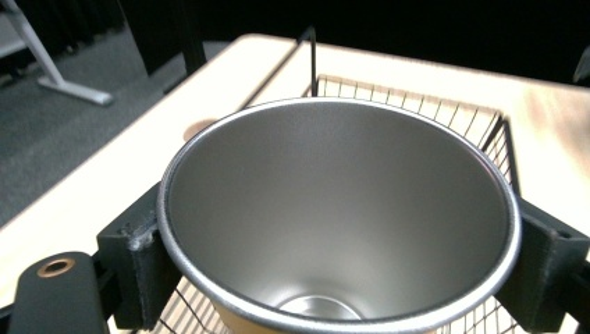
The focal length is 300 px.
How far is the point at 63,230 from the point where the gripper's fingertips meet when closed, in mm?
241

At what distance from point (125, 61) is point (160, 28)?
80.0 centimetres

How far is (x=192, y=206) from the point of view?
0.078 m

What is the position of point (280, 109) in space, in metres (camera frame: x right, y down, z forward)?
(-0.004, -0.017, 0.091)

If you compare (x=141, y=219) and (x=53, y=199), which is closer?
(x=141, y=219)

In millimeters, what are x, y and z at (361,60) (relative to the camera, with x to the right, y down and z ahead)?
(96, -156, 440)

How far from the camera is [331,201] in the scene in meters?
0.105

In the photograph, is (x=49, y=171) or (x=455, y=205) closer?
(x=455, y=205)

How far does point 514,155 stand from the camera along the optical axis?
0.186 m

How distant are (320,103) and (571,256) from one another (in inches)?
2.72

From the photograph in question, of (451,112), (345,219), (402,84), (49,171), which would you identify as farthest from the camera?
(49,171)

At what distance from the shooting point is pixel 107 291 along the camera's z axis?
0.204 feet

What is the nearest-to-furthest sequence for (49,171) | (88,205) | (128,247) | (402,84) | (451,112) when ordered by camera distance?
(128,247), (88,205), (451,112), (402,84), (49,171)

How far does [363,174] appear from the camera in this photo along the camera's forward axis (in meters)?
0.096

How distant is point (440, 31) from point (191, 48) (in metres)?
0.987

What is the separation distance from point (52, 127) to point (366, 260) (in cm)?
178.0

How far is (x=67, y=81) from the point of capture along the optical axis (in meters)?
1.721

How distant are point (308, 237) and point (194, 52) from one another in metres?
1.334

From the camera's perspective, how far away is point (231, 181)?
9.0cm

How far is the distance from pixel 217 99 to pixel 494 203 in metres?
0.350

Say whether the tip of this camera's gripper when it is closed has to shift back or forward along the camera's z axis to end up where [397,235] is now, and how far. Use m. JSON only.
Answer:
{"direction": "back", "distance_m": 0.019}

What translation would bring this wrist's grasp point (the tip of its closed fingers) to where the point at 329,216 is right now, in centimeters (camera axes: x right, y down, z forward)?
(0.3, 1.0, -0.4)

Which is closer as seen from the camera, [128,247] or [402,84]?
[128,247]

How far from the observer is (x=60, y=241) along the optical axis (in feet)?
0.776

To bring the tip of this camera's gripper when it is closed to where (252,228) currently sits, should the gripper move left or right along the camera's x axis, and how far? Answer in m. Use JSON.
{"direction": "left", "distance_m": 0.024}

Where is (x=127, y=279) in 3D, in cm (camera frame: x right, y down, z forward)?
(-3.6, 2.4, 6.5)

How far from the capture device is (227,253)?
93 millimetres
